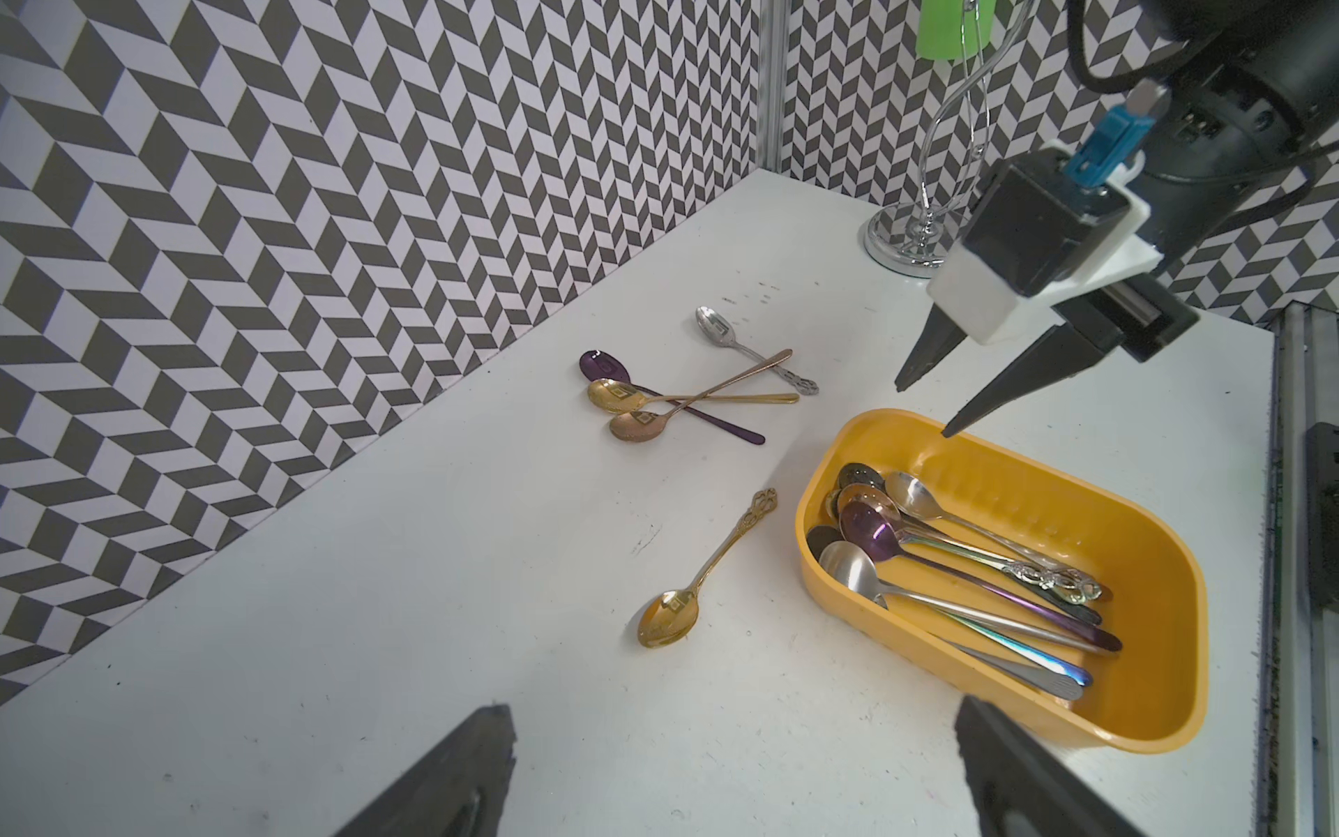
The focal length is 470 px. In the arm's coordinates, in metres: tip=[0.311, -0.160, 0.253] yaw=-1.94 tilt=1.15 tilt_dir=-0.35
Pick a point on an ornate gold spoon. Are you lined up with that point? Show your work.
Ornate gold spoon: at (671, 617)
Where the gripper would land, going straight down: (720, 803)
Gap right in the picture ≈ -0.031 m
Gap up in the picture ≈ 0.100 m
Picture right, in the arm's axes = (cos(yaw), sin(yaw)) = (cos(-1.94), sin(-1.94)) = (-0.361, -0.933)
Picture up, in the arm's axes = (-sin(yaw), cos(yaw)) = (0.933, -0.361)
Move = gap right · picture right + gap up · picture up = -0.031 · (-0.361, -0.933) + 0.100 · (0.933, -0.361) = (0.104, -0.007) m
Goal = tip + move = (0.311, -0.160) + (0.104, -0.007) = (0.415, -0.167) m
Length of the move = √(0.104² + (-0.007)²) = 0.104 m
Lined up (within 0.02 m)? 0.104 ≥ 0.02, so no
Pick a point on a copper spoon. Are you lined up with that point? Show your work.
Copper spoon: at (639, 427)
Where the gripper would land, going straight down: (720, 803)
Gap right in the picture ≈ -0.067 m
Gap up in the picture ≈ 0.268 m
Picture right, in the arm's axes = (cos(yaw), sin(yaw)) = (cos(-1.94), sin(-1.94)) = (-0.361, -0.933)
Picture up, in the arm's axes = (-sin(yaw), cos(yaw)) = (0.933, -0.361)
Move = gap right · picture right + gap up · picture up = -0.067 · (-0.361, -0.933) + 0.268 · (0.933, -0.361) = (0.274, -0.034) m
Goal = tip + move = (0.311, -0.160) + (0.274, -0.034) = (0.585, -0.194) m
Length of the move = √(0.274² + (-0.034)²) = 0.276 m
Lined up (within 0.02 m)? 0.276 ≥ 0.02, so no
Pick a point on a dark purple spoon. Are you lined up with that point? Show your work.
Dark purple spoon: at (604, 363)
Where the gripper would land, going straight down: (720, 803)
Gap right in the picture ≈ -0.111 m
Gap up in the picture ≈ 0.352 m
Picture right, in the arm's axes = (cos(yaw), sin(yaw)) = (cos(-1.94), sin(-1.94)) = (-0.361, -0.933)
Picture up, in the arm's axes = (-sin(yaw), cos(yaw)) = (0.933, -0.361)
Move = gap right · picture right + gap up · picture up = -0.111 · (-0.361, -0.933) + 0.352 · (0.933, -0.361) = (0.368, -0.024) m
Goal = tip + move = (0.311, -0.160) + (0.368, -0.024) = (0.679, -0.184) m
Length of the move = √(0.368² + (-0.024)²) = 0.369 m
Lined up (within 0.02 m)? 0.369 ≥ 0.02, so no
